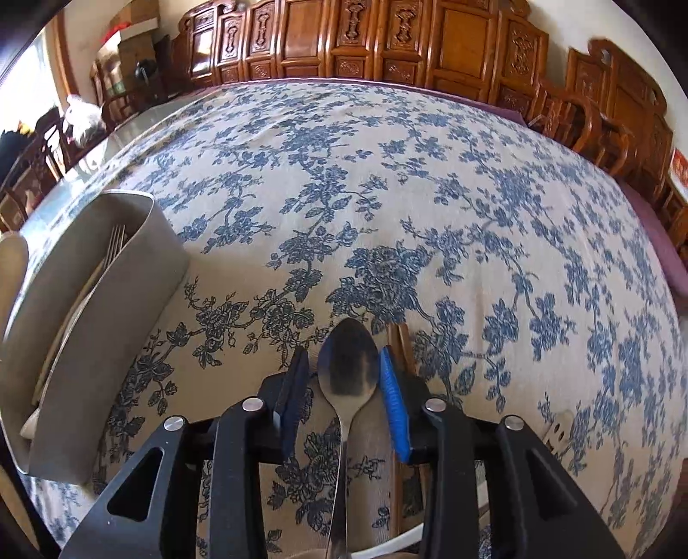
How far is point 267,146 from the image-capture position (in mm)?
256

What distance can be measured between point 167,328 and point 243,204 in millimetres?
116

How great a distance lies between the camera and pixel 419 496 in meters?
0.092

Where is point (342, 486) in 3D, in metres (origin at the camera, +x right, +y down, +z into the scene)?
(0.000, 0.089, 0.096)

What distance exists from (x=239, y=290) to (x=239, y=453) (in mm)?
113

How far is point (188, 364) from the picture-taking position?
0.419 ft

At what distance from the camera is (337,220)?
0.186m

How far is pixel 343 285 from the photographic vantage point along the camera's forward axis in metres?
0.155

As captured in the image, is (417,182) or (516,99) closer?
(417,182)

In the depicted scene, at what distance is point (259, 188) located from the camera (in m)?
0.213

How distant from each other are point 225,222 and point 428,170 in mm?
188

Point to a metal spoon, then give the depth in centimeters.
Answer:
(347, 365), 12.3 centimeters

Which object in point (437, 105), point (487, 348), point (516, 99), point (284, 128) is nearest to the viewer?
point (487, 348)

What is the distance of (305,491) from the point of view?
0.311ft

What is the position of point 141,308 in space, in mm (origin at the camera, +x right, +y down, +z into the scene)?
(-121, 11, 126)

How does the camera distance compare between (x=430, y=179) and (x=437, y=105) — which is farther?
(x=437, y=105)

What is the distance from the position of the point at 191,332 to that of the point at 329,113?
332mm

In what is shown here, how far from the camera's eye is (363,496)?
0.305ft

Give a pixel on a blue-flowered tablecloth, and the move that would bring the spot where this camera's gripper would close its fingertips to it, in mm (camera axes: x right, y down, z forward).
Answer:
(387, 193), offset (36, -115, 74)
